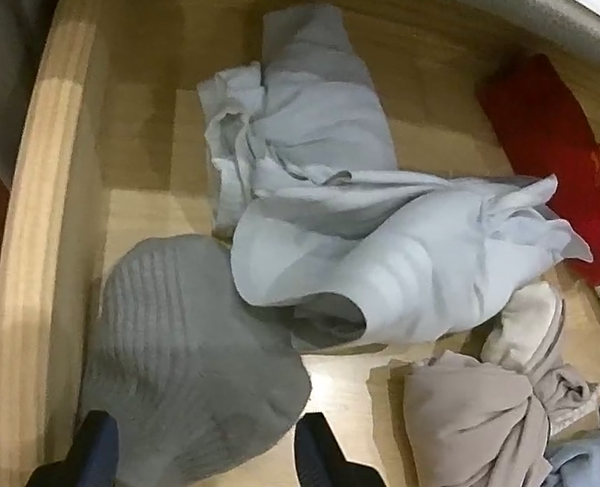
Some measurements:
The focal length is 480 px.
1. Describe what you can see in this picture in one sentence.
Several rolled or bundled fabric items in pale grey-blue, dark grey, beige and red lie in a wooden drawer, with the two dark tips of a gripper at the bottom edge.
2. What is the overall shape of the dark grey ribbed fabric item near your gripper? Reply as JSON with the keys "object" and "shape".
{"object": "dark grey ribbed fabric item", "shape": "rounded bundle"}
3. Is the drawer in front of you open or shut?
Open
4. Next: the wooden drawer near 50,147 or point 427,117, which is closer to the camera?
the wooden drawer near 50,147
